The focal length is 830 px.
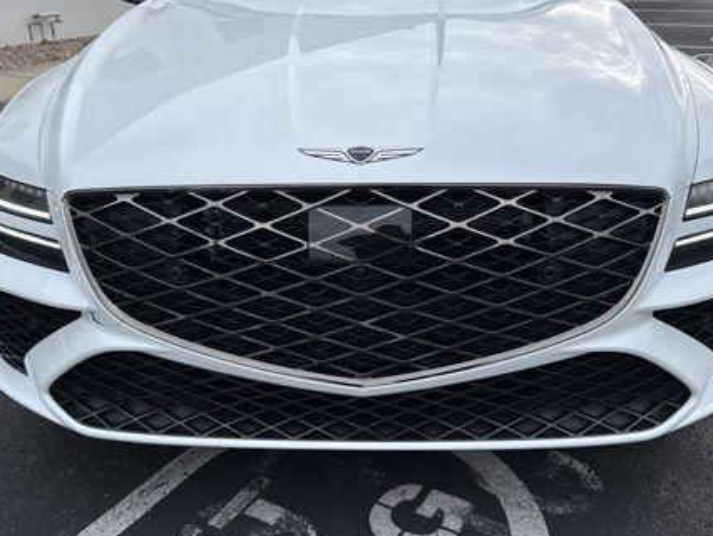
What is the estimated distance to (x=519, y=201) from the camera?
180cm

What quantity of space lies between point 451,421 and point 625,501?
64cm

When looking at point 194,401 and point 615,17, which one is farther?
point 615,17

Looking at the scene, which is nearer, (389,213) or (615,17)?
(389,213)

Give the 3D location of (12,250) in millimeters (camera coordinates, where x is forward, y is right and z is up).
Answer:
(2064, -857, 44)

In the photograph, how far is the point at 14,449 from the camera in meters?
2.55

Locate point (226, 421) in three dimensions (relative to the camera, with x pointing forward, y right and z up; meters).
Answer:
(2.01, -0.31, -0.37)

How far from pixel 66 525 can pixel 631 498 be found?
1.53 m

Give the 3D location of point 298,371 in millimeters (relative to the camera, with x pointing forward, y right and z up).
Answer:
(1949, -135, -241)

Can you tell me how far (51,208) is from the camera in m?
1.96

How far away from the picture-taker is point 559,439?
1960 mm

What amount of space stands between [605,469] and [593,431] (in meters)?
0.50

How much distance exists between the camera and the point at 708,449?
8.13 feet

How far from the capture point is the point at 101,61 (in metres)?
2.50

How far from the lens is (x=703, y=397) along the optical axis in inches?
79.3

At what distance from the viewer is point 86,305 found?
1.95 metres

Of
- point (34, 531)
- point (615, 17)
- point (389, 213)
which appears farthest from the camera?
point (615, 17)

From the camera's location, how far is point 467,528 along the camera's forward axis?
2.19 meters

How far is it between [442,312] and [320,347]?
0.97 feet

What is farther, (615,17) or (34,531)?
(615,17)

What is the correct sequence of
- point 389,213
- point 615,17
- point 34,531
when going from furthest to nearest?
1. point 615,17
2. point 34,531
3. point 389,213

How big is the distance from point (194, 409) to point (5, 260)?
61 centimetres

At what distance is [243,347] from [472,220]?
609 mm
